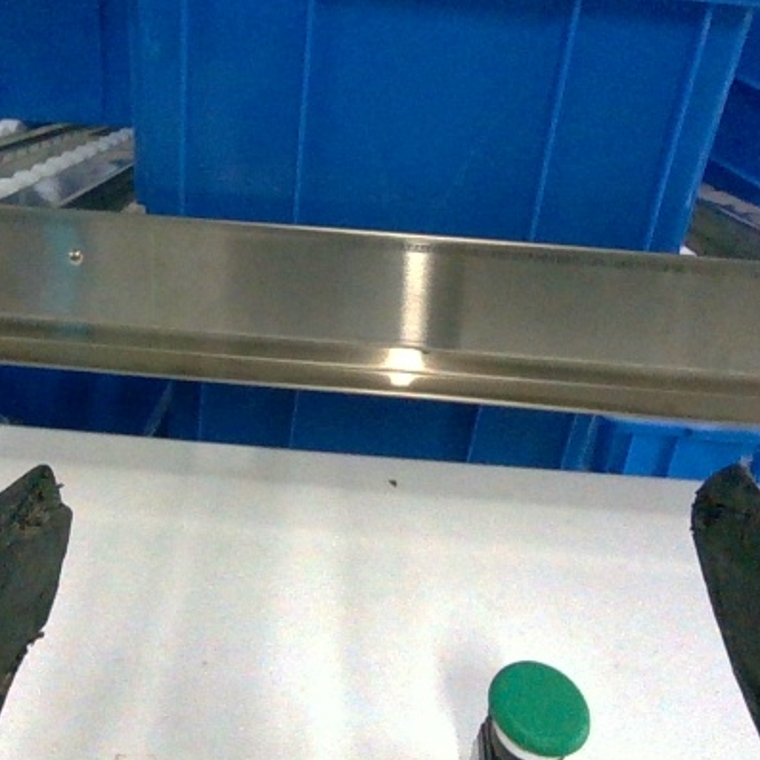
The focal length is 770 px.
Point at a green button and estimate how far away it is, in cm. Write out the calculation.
Position in the image: (536, 713)
Endpoints: (487, 713), (588, 713)
Size in pixels = 588 - 487 = 101 px
Actual size ≈ 3.9 cm
Depth = focal length · actual size / size in pixels = 770 · 3.9 / 101 = 29.7 cm
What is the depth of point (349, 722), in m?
0.362
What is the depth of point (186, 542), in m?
0.456
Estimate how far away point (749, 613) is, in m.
0.090
